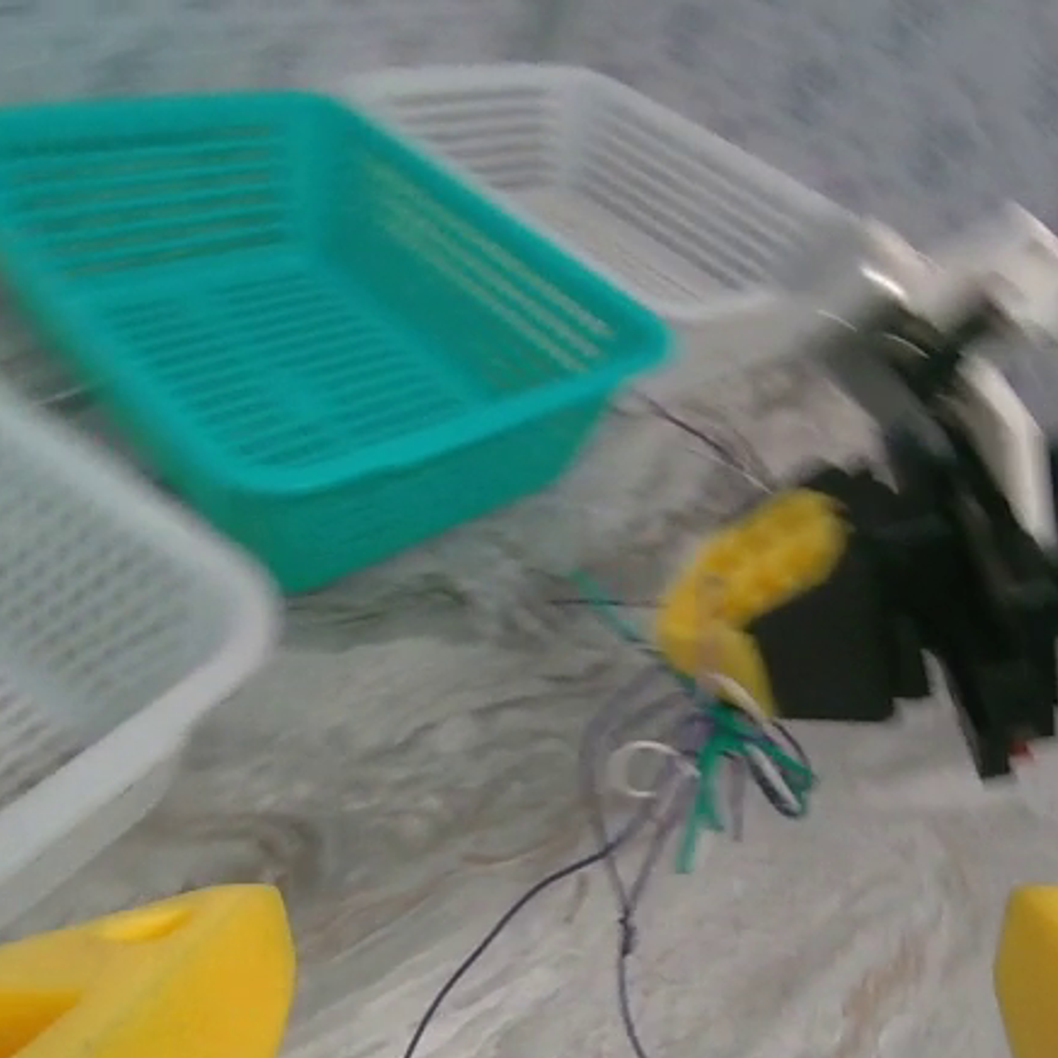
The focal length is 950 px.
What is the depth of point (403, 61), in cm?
73.3
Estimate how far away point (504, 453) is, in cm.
47.1
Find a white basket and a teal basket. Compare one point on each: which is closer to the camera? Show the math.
White basket: at (44, 623), depth: about 37.1 cm
Teal basket: at (335, 345), depth: about 60.1 cm
Compare the depths: 37.1 < 60.1
Answer: white basket
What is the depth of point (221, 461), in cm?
35.5
